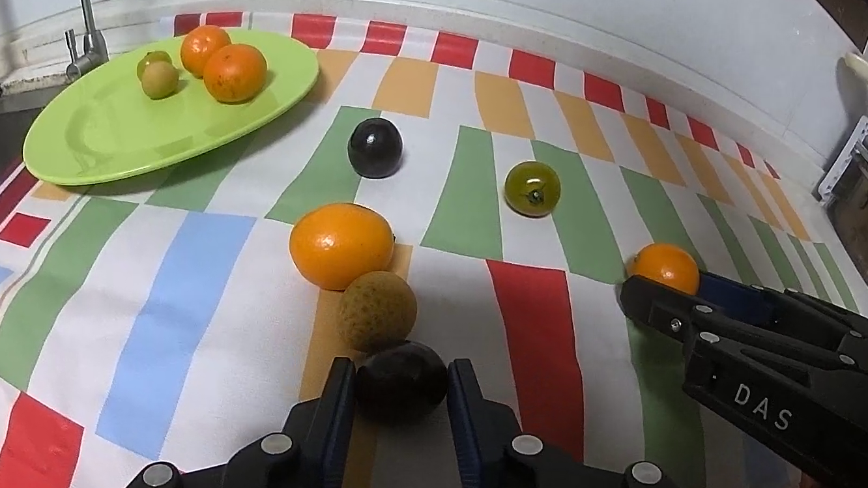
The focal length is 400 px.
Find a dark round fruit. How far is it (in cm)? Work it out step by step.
Position in the image: (374, 144)
Edge pixels: (347, 148), (402, 148)
Size in the image = 402 - 347 = 55 px
True size ≈ 2.7 cm
Distance = focal length * true size / size in the image = 400 * 2.7 / 55 = 19.6 cm
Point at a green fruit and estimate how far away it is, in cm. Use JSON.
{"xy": [534, 186], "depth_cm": 17.9}
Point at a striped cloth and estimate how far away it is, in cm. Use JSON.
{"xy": [92, 336], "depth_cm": 12.1}
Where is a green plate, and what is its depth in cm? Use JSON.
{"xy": [99, 130], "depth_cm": 20.1}
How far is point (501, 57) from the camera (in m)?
0.322
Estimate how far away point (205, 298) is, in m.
0.140
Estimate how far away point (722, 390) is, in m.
0.080
